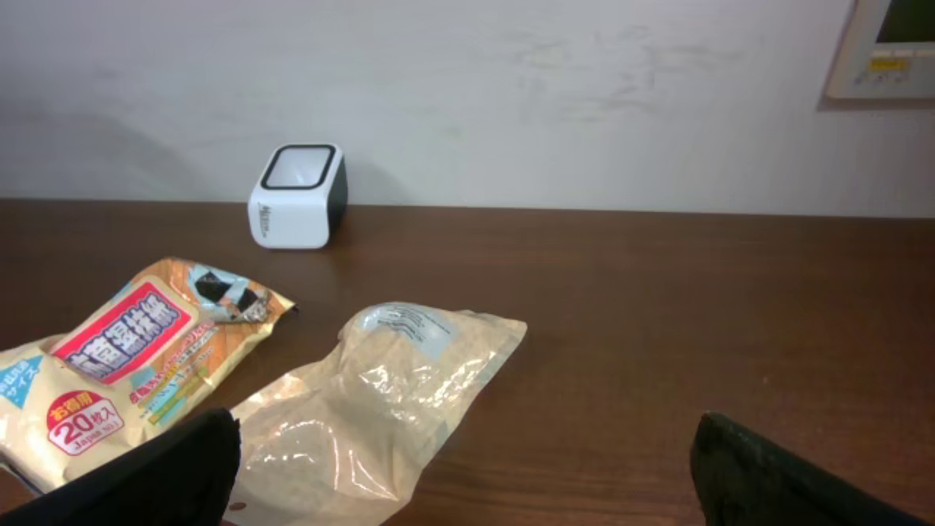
[request] Where does the white packet at (348, 424) sit, left or right, with respect to the gripper?
[A] left
[B] right
[reply] [A] left
[request] How much farther forward along the tool axis is the white packet at (348, 424) than the fingertips?
[A] 15 cm
[B] 7 cm
[C] 60 cm
[D] 30 cm
[reply] [A] 15 cm
[request] Does aligning the hand with the yellow snack bag at (105, 382) involve moving right?
[A] No
[B] Yes
[reply] [A] No
